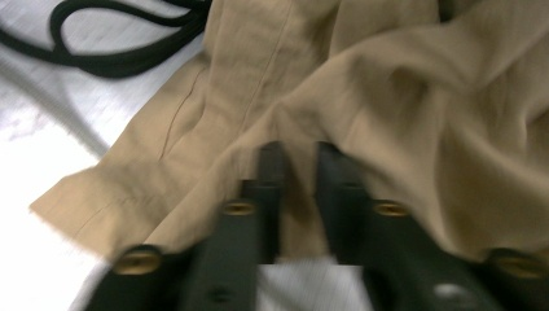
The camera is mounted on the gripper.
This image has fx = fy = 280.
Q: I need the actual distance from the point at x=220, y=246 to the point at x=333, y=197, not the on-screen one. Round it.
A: 4 cm.
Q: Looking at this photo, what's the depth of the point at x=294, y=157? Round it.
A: 11 cm.
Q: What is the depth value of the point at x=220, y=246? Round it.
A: 6 cm.
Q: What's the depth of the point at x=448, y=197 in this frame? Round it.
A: 11 cm.
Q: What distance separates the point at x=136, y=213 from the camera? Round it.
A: 10 cm.
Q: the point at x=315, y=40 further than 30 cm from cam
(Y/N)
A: N.
